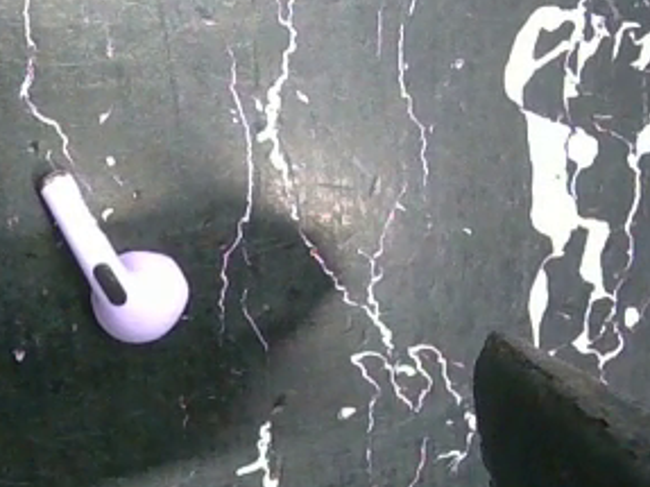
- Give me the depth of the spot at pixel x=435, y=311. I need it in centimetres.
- 18.7 cm.
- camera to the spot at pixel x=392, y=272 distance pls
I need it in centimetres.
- 18.0 cm.
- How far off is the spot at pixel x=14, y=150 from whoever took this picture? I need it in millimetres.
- 143 mm.
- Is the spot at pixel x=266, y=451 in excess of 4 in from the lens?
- Yes.
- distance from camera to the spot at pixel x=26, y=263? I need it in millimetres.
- 148 mm.
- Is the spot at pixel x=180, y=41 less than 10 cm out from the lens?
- No.
